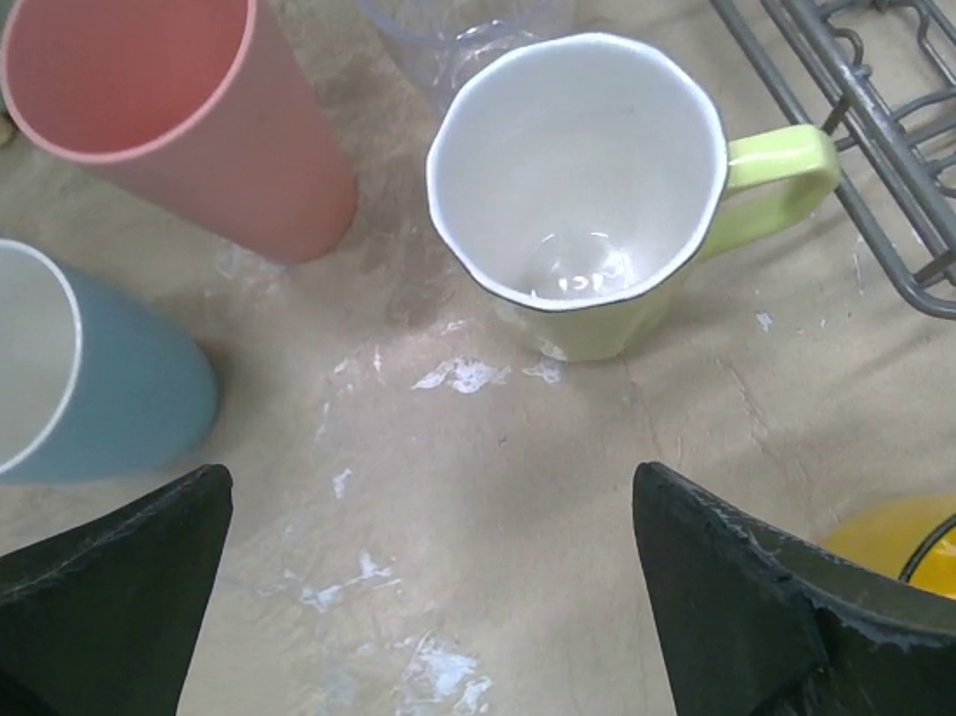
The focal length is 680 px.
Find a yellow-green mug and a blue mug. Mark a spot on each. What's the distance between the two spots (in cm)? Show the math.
Yellow-green mug: pixel (584, 167), depth ≈ 25.0 cm
Blue mug: pixel (44, 377), depth ≈ 27.4 cm
Gap across the image ≈ 23.0 cm
Depth gap = 27.4 − 25.0 = 2.4 cm
Straight-line distance = √(gap across the image² + depth gap²) = √(23.0² + 2.4²) = 23.1 cm
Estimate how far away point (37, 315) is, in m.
0.26
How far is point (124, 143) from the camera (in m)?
0.25
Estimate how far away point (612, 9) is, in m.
0.32
